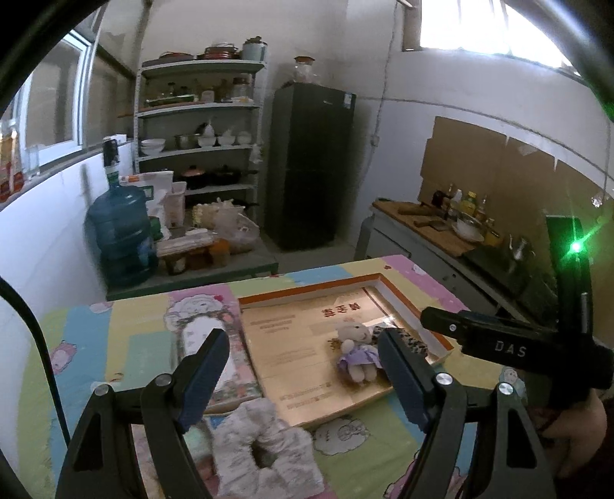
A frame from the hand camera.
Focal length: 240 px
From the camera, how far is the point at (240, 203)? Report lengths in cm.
Approximately 194.6 cm
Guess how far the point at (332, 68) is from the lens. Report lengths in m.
Approximately 1.803 m
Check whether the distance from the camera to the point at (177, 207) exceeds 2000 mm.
No
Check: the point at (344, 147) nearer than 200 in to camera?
Yes
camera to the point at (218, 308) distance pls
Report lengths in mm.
Approximately 390 mm
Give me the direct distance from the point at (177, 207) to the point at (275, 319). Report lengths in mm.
Approximately 1142 mm
